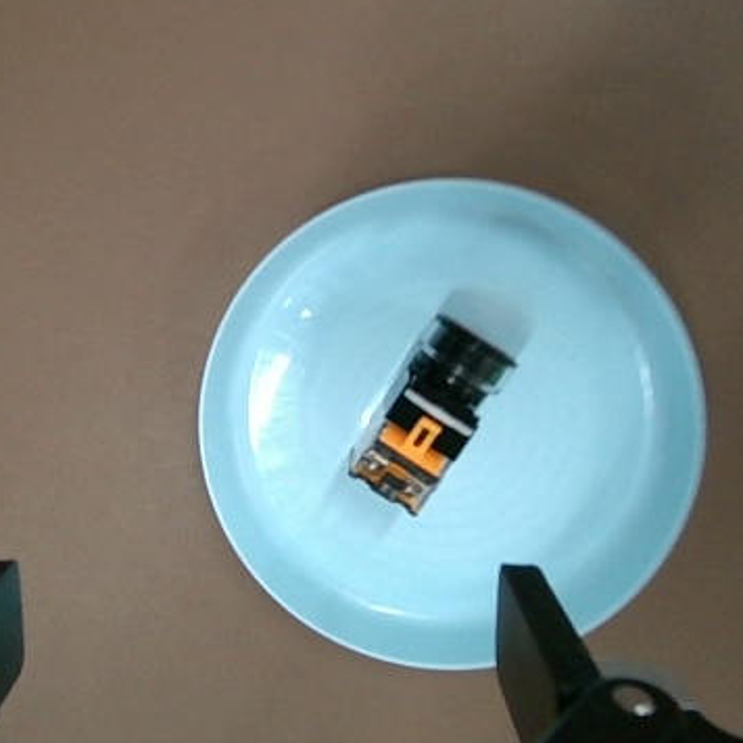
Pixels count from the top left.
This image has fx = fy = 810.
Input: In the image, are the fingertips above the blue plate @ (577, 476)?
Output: No.
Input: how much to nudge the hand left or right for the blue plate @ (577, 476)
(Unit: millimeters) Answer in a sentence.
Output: The sideways correction needed to align the end effector with the blue plate @ (577, 476) is 111 millimeters to the right.
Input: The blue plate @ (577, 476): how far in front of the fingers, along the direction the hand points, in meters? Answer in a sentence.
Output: The forward offset of the blue plate @ (577, 476) from the gripper's fingertips along the gripper's pointing direction is 0.142 meters.
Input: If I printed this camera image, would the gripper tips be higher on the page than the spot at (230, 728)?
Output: Yes.
